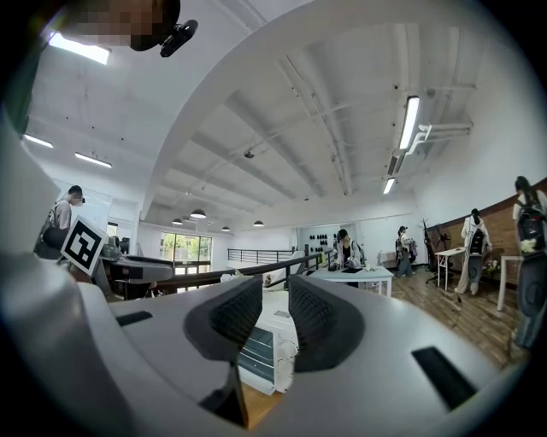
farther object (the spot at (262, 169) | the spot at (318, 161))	spot at (262, 169)
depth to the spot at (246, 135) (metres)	2.8
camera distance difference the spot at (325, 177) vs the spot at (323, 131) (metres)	2.0
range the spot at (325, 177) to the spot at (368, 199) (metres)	2.5
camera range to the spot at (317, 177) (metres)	4.6
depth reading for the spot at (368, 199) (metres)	5.0
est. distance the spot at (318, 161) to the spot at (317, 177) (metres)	1.0
